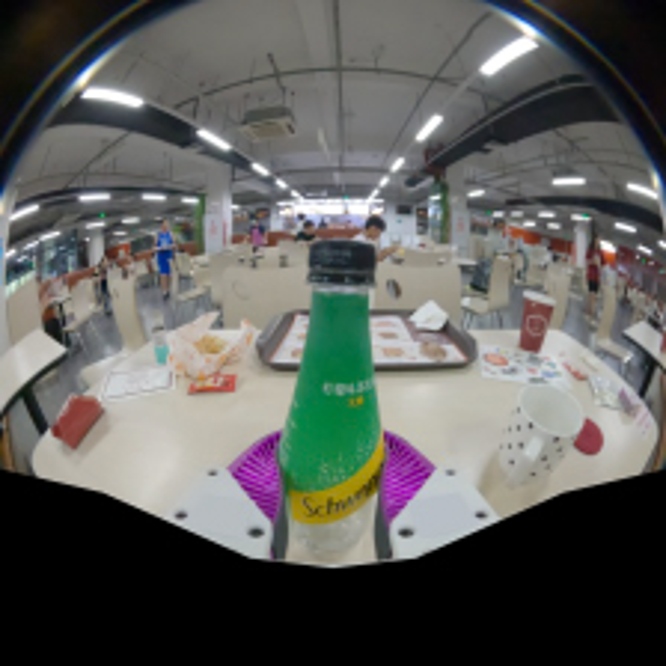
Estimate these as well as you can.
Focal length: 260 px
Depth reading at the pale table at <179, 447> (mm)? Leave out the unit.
250
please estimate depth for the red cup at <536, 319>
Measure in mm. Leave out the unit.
431
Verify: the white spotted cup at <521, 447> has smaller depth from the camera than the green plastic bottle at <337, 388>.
Nope
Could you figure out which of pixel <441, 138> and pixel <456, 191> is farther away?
pixel <456, 191>
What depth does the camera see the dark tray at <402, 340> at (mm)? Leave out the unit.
521
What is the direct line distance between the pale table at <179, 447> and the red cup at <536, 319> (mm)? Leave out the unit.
669
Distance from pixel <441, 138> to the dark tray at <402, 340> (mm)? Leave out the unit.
6044
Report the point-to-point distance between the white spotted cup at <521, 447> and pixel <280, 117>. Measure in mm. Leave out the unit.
4400
